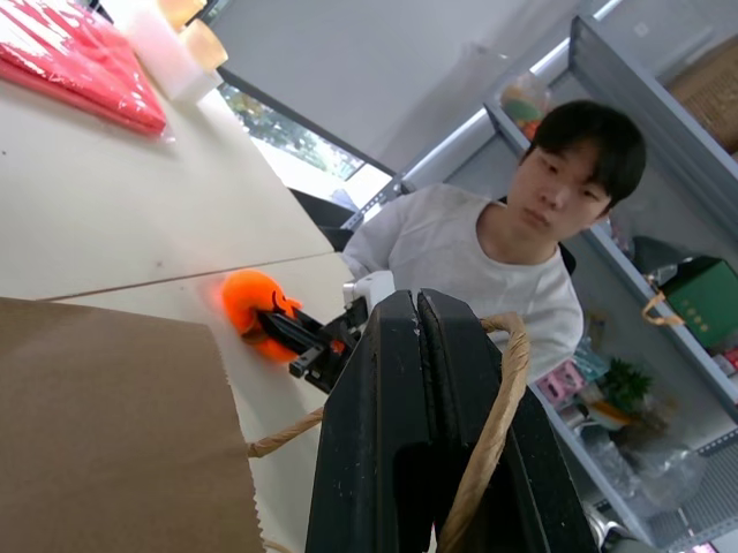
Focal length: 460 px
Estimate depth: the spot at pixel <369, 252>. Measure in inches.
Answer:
Roughly 38.7 inches from the viewpoint.
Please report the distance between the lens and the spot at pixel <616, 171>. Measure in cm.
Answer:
Depth: 69.2 centimeters.
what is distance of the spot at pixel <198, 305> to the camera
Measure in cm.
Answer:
It's roughly 39.2 centimeters from the lens.
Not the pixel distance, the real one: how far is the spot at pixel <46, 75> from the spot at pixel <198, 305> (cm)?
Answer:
Approximately 23.1 centimeters.
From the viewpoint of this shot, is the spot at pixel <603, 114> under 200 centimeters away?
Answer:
Yes.
